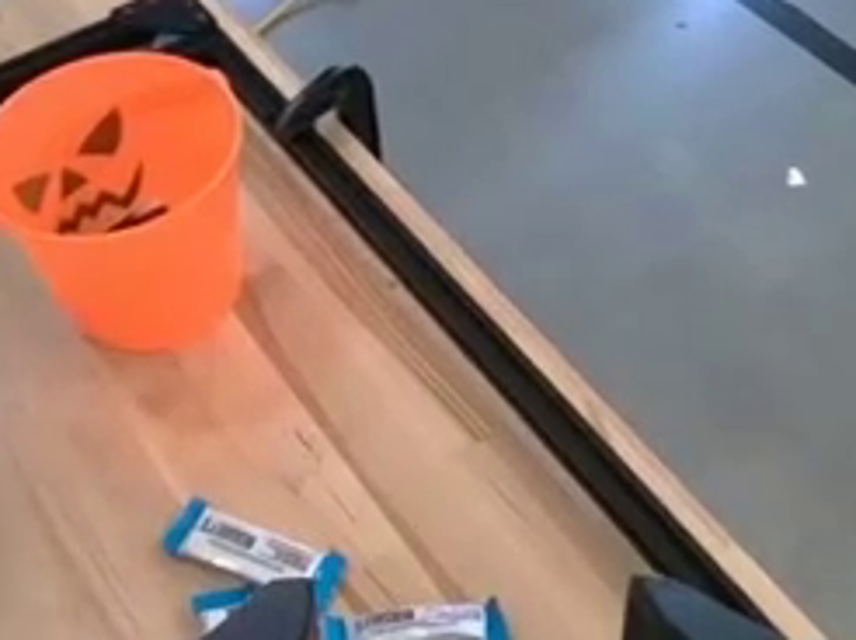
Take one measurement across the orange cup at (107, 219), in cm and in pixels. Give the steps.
Physical size ≈ 16.9 cm
Edges: (107, 53), (107, 342)
Apparent size = 342 - 53 = 289 px
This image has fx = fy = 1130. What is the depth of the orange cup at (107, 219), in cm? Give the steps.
Depth = focal length * physical size / apparent size = 1130 * 16.9 / 289 = 66.1 cm
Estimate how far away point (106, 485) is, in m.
0.63
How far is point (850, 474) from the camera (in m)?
1.59
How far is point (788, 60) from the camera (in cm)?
208.1
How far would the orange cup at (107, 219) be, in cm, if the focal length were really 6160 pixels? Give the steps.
Depth = focal length * physical size / apparent size = 6160 * 16.9 / 289 = 360.2 cm
